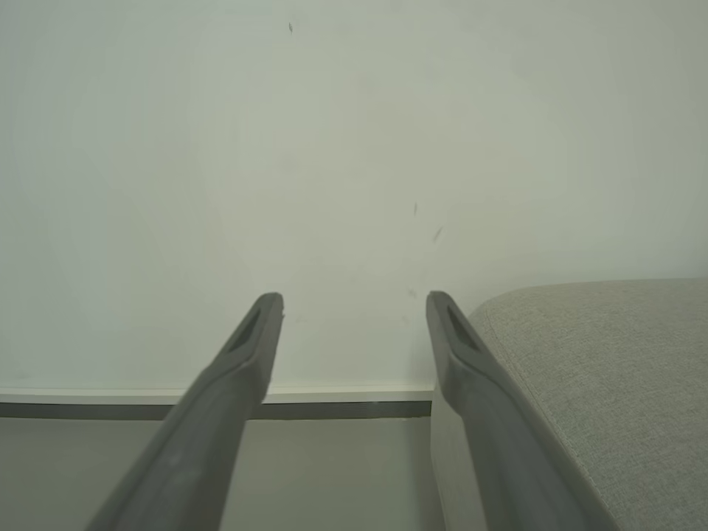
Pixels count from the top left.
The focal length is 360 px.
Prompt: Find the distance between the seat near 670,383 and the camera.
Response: approx. 8.6in

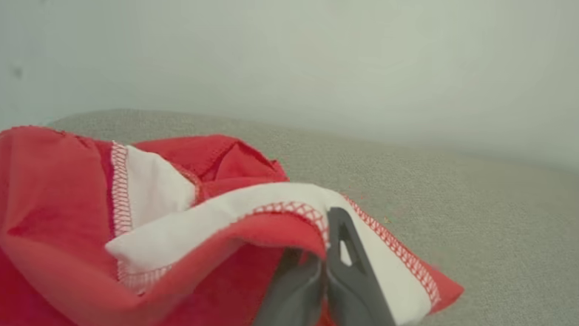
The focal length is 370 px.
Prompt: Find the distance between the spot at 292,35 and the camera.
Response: approx. 15.6in

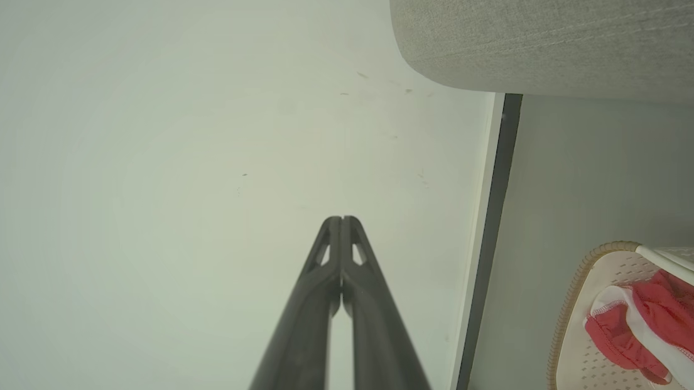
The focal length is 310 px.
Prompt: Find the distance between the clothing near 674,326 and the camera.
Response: approx. 11.6in

